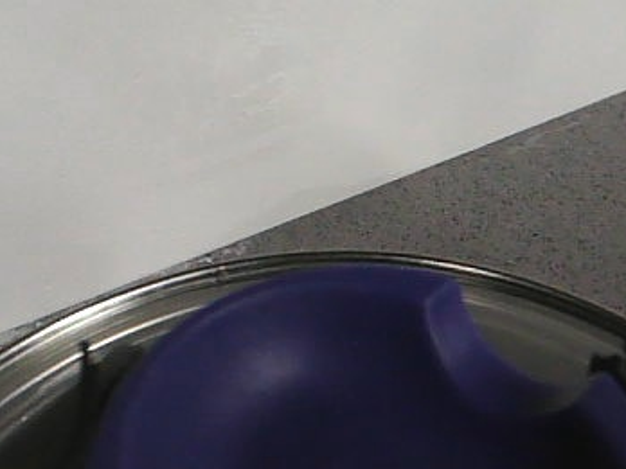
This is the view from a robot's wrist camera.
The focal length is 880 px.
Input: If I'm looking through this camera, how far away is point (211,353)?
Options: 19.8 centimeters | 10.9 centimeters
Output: 10.9 centimeters
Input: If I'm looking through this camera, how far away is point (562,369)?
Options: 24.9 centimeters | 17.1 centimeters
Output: 17.1 centimeters
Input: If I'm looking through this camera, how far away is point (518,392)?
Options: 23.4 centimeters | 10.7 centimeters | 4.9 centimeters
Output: 10.7 centimeters
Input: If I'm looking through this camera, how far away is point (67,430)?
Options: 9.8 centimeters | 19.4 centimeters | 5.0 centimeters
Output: 9.8 centimeters
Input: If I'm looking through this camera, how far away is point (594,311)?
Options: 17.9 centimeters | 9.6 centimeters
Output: 17.9 centimeters
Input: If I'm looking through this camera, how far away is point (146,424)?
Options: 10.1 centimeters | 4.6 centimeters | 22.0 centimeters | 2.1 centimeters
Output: 10.1 centimeters
